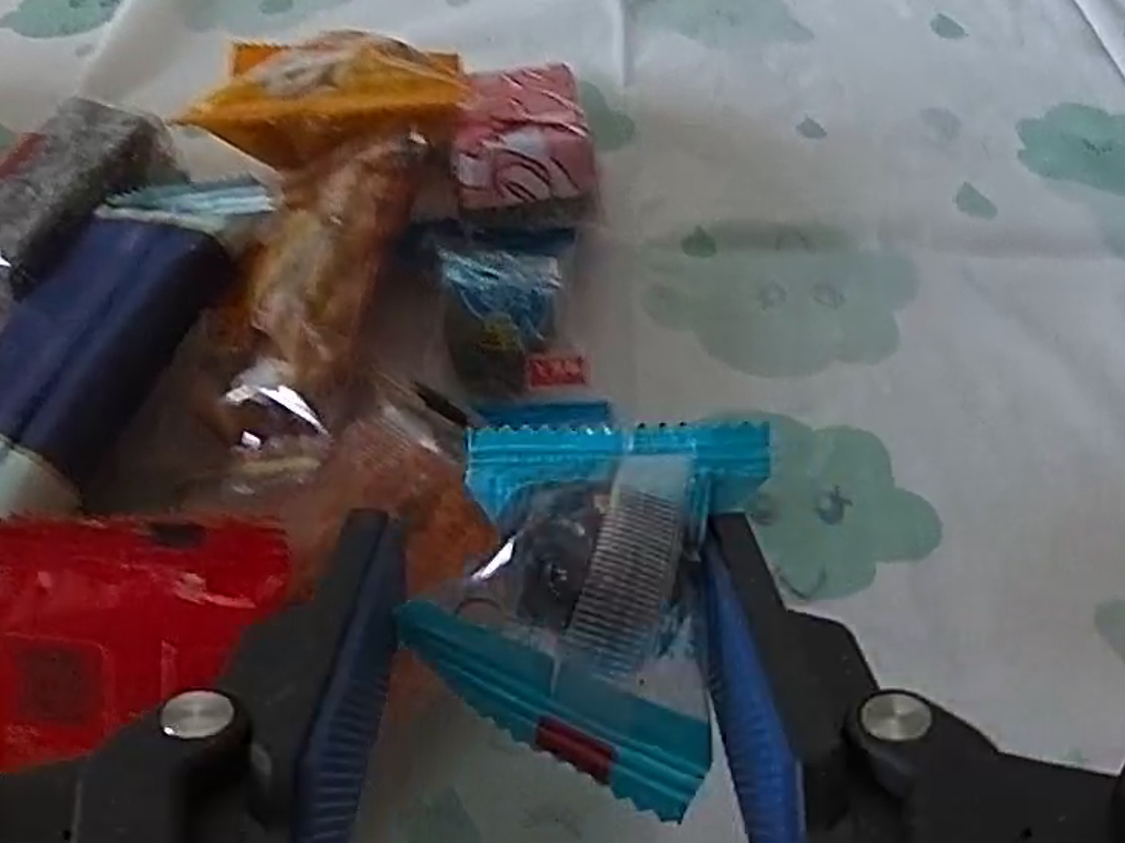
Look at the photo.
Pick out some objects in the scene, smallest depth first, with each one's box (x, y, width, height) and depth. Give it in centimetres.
brown snack in plastic: [272, 382, 227, 212]; 16.3 cm
brown snack in plastic: [220, 131, 209, 323]; 17.9 cm
orange yellow snack packet: [175, 29, 293, 139]; 20.8 cm

